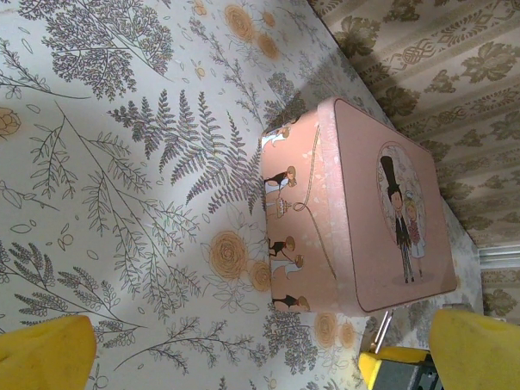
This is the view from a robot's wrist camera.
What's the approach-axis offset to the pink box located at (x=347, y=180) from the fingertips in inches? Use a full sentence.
Counting only the direction the gripper points, the pink box located at (x=347, y=180) is ahead of the jaw tips by 7.0 inches.
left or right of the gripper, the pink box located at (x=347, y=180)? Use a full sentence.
Relative to my fingers, the pink box located at (x=347, y=180) is on my right.
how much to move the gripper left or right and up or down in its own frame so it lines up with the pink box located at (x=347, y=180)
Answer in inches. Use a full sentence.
The sideways and vertical offset from the gripper's axis to the pink box located at (x=347, y=180) is 2.8 inches to the right and 1.0 inches down.
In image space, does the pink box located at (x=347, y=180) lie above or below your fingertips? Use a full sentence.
The pink box located at (x=347, y=180) appears above the fingertips in the image.
